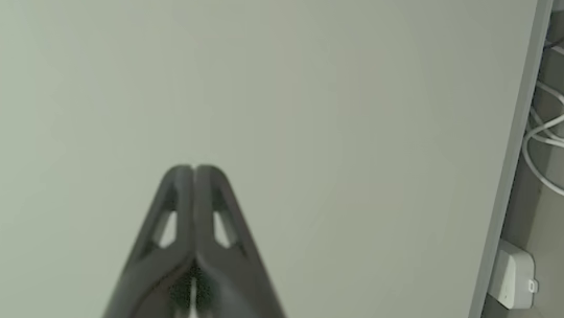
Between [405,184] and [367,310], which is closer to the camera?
[405,184]

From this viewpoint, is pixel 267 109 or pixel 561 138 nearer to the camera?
pixel 267 109

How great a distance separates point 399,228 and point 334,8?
1.144 feet

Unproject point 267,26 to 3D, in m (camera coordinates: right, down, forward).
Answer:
(-0.019, -0.164, 0.635)

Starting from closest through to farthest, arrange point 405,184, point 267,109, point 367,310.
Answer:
point 267,109 < point 405,184 < point 367,310

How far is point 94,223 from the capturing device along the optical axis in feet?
2.361

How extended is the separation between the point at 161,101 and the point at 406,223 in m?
0.407

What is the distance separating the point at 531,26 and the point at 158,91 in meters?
0.480

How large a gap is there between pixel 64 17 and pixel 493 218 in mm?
674

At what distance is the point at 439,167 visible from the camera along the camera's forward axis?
765 mm

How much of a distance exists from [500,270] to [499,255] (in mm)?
24

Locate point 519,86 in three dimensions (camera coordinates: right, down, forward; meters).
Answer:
(0.311, -0.097, 0.728)

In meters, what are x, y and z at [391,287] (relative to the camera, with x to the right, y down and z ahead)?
(0.170, 0.204, 0.854)

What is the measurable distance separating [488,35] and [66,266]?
0.673 m

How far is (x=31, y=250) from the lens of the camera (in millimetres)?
724

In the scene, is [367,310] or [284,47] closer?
[284,47]

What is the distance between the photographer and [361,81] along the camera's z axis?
0.687 meters

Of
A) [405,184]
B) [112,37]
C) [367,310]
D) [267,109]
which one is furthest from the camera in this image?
[367,310]

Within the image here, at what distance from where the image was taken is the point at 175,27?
61.6 cm

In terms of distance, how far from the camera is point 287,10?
2.070ft

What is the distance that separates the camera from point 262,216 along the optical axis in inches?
29.75

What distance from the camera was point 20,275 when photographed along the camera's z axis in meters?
0.741

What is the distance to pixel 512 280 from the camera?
871 mm
